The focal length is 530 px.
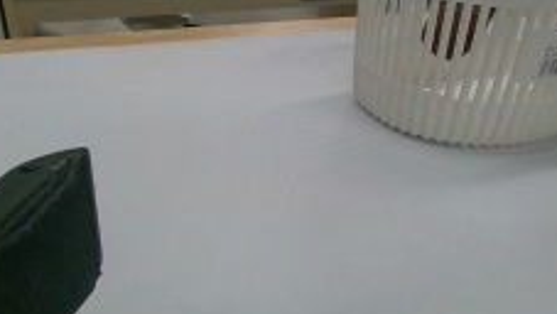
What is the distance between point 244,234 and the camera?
0.750 feet

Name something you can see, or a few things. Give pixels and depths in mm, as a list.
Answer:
- white slatted plastic basket (491, 45): 263 mm

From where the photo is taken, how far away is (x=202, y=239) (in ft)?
0.736

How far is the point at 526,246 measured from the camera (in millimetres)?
229

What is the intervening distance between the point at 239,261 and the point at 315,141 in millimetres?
105

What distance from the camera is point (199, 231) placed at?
22.8cm

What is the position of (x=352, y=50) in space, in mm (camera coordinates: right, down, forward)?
(60, -88, 431)

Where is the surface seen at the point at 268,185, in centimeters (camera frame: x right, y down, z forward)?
(-0.5, 1.3, 26.1)

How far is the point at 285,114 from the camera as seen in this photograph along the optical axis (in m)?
0.327

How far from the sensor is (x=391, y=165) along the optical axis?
280mm

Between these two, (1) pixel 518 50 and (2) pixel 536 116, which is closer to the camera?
(1) pixel 518 50

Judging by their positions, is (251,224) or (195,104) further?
(195,104)

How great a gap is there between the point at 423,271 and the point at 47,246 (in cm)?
16.9

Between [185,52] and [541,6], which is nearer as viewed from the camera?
[541,6]

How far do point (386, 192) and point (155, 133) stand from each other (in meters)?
0.130

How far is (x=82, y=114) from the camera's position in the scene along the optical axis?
314 millimetres

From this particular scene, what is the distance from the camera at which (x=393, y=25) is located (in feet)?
0.935

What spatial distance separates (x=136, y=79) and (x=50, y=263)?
0.298m
